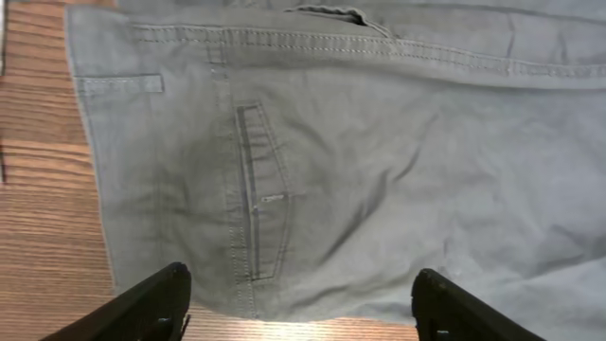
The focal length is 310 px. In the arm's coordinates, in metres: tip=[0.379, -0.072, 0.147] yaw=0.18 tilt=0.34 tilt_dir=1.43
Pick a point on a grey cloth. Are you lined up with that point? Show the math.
Grey cloth: at (333, 152)
Spot straight below the gripper: (282, 189)
Error right in the image: about 0.041 m
Error up in the image: about 0.029 m
Image right, in the arm's axes = (cos(yaw), sin(yaw)) = (cos(0.18), sin(0.18)) = (0.984, 0.179)
Image up, in the arm's axes = (-sin(yaw), cos(yaw)) = (-0.179, 0.984)
Move = error right * image right + error up * image up = 0.041 * (0.984, 0.179) + 0.029 * (-0.179, 0.984) = (0.035, 0.036) m
Target = tip + move = (0.379, -0.072) + (0.035, 0.036) = (0.414, -0.036) m
Distance to move = sqrt(0.035^2 + 0.036^2) = 0.050 m
Lined up (within 0.02 m)? 0.050 >= 0.02, so no
